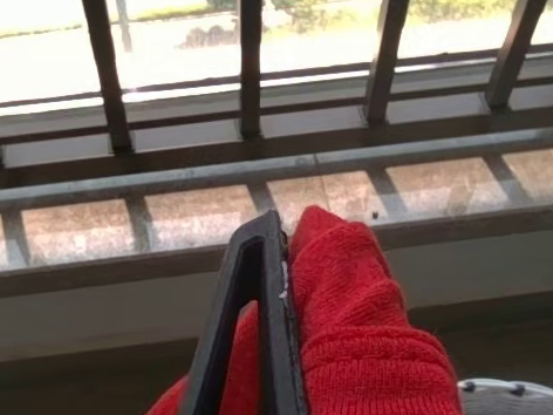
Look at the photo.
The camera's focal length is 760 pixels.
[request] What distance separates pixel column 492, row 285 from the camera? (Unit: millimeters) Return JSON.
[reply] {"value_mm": 960}
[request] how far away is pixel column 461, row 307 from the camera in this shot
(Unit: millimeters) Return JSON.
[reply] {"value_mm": 995}
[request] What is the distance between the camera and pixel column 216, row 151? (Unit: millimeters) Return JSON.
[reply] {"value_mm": 786}
